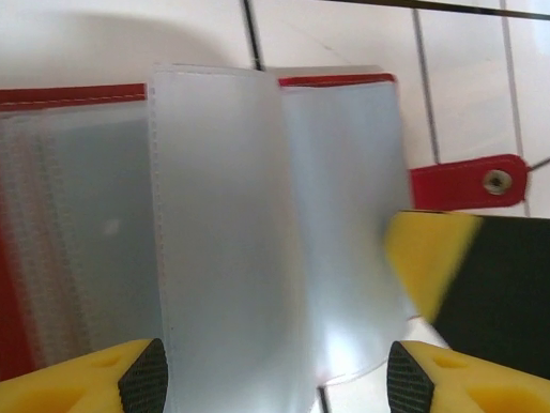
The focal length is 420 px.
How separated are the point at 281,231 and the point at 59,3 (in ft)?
0.256

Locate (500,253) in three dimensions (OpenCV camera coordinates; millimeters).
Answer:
(61, 13, 115)

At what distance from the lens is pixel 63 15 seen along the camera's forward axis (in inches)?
4.02

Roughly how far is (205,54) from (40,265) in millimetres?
75

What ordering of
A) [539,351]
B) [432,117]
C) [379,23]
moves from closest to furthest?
[539,351], [379,23], [432,117]

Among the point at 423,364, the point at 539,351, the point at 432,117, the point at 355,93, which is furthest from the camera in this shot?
the point at 432,117

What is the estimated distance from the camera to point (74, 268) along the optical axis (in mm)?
103

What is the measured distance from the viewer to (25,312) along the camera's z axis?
0.315 ft

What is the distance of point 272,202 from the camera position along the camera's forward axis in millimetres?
105

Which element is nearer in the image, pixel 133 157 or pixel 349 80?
pixel 133 157

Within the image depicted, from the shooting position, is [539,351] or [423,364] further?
[539,351]

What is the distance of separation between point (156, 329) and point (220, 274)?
3.3cm

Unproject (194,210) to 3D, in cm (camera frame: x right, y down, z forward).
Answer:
(-1.8, 0.1, 9.3)

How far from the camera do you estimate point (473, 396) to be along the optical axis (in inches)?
2.78

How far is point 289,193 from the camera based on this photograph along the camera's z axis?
11.3 centimetres

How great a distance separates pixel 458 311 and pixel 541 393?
53 millimetres

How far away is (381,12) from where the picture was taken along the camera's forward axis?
18.1 cm

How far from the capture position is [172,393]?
9.5cm

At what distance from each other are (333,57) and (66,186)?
10.8 cm

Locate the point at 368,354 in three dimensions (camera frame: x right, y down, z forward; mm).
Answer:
(34, 54, 154)

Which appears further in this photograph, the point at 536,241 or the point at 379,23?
the point at 379,23

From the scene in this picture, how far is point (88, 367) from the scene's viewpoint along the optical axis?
77 millimetres

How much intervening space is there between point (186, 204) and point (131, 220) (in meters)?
0.028
